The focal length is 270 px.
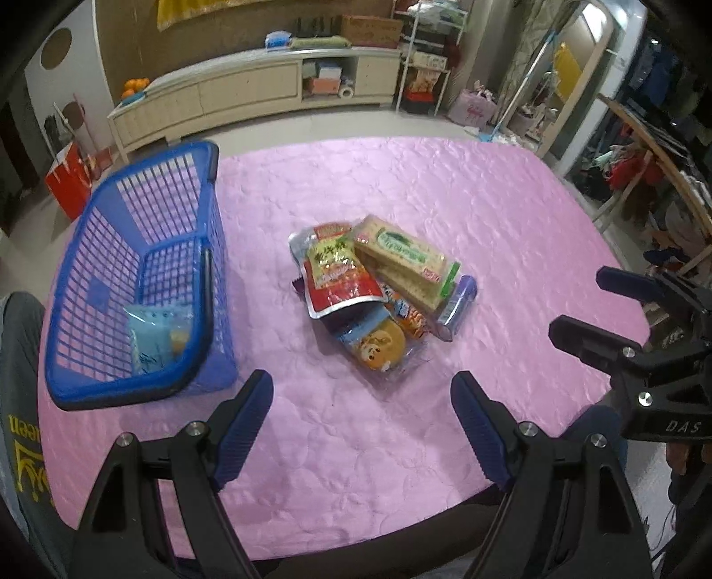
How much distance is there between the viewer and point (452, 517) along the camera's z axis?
0.191 metres

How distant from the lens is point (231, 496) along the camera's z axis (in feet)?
0.605

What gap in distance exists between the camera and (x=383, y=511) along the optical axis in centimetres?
19.3

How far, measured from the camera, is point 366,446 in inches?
8.80

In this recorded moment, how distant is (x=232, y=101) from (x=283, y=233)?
4.325 ft

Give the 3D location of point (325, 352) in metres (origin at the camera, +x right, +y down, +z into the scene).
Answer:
(-0.035, 0.052, 0.264)

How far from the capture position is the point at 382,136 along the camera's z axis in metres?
1.213

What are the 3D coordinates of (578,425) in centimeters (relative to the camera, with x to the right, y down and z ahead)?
(27.2, 15.7, 23.2)

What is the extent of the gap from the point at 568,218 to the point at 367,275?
0.447 meters

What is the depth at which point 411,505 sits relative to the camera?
19.6cm

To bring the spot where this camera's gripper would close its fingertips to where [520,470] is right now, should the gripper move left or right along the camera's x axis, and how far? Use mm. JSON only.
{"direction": "right", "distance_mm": 43}

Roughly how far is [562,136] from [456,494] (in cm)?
203.3

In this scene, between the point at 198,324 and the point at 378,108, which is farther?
the point at 378,108

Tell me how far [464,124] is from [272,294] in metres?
1.774

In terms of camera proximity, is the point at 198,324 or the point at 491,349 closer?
the point at 198,324

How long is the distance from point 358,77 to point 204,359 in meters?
1.649

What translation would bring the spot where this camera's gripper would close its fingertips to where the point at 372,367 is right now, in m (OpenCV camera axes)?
(0.011, 0.027, 0.115)

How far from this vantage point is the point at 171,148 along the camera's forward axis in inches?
8.50

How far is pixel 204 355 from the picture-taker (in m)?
0.132

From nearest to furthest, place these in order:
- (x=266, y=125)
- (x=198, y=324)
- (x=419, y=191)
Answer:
(x=198, y=324)
(x=419, y=191)
(x=266, y=125)

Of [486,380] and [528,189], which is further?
[528,189]

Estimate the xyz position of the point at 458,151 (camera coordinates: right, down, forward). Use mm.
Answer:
(198, -300, 469)

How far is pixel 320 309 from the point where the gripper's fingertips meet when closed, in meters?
0.130

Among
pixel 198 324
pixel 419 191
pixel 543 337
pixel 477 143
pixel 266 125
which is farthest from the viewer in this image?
pixel 266 125

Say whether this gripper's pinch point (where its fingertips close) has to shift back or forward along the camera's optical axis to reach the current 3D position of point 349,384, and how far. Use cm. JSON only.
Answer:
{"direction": "forward", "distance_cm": 12.0}

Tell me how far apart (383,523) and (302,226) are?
1.148ft

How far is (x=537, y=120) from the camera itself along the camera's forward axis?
1624mm
